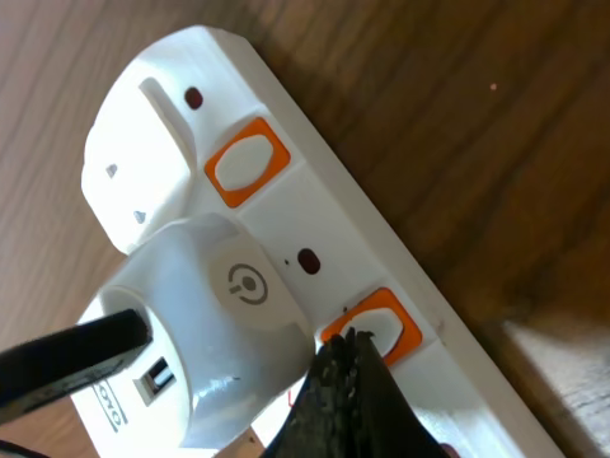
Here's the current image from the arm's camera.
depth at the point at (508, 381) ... 0.104m
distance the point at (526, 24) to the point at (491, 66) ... 0.011m
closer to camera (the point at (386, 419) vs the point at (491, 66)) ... the point at (386, 419)
